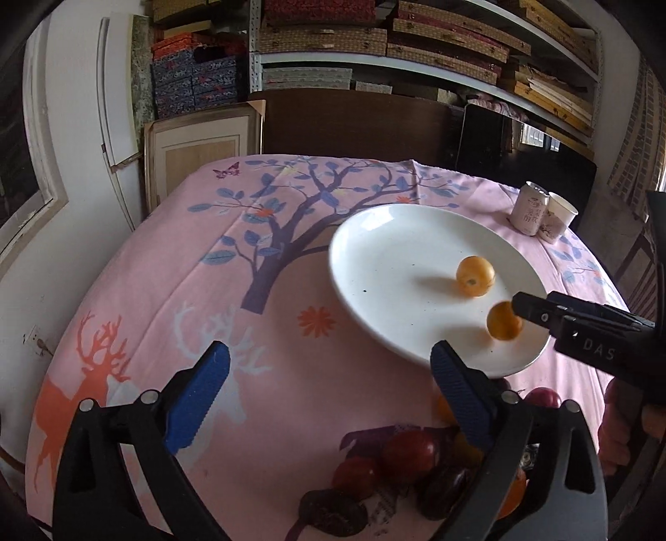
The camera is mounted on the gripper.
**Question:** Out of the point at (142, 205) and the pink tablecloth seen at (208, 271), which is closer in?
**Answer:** pink tablecloth seen at (208, 271)

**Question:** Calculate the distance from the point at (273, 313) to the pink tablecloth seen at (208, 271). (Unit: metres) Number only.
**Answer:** 0.097

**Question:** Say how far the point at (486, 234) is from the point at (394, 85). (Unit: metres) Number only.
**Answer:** 1.052

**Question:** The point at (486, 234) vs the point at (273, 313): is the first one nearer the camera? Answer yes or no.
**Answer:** no

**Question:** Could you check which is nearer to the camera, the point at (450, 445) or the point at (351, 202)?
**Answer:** point at (450, 445)

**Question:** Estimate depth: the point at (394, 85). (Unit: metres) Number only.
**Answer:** 0.939

